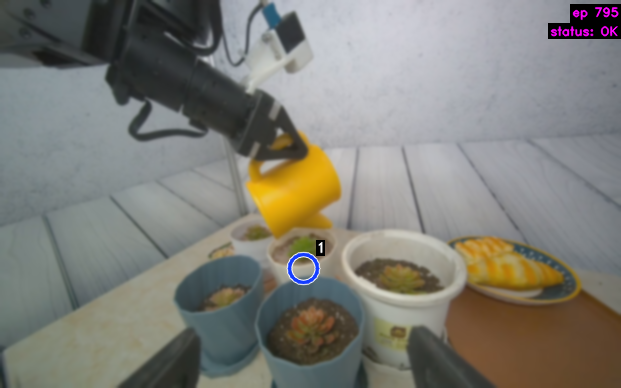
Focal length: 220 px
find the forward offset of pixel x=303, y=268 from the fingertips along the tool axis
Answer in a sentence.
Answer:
Pixel x=303, y=268 is 0.214 m ahead.
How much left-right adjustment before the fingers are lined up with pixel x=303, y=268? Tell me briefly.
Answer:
For pixel x=303, y=268: 0.007 m to the left.
